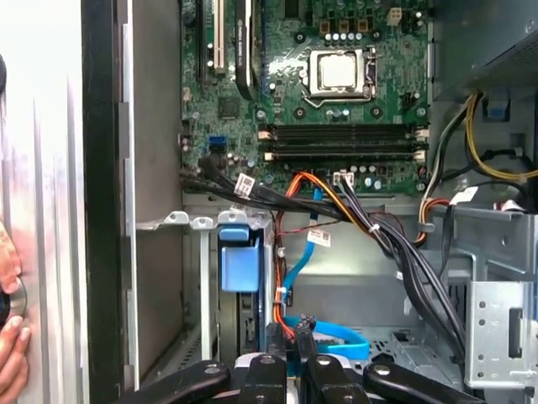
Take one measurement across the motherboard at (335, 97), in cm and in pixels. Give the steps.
Physical size ≈ 24.1 cm
Endpoints: (182, 97), (428, 97)
Size in pixels = 428 - 182 = 246 px
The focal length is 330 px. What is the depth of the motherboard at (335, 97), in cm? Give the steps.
Distance from the camera = focal length · physical size / size in pixels = 330 · 24.1 / 246 = 32.3 cm
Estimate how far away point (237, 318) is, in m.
0.206
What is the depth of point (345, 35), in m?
0.322
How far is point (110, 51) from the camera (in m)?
0.180
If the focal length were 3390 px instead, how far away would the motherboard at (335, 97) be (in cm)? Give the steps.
Distance from the camera = focal length · physical size / size in pixels = 3390 · 24.1 / 246 = 332.1 cm
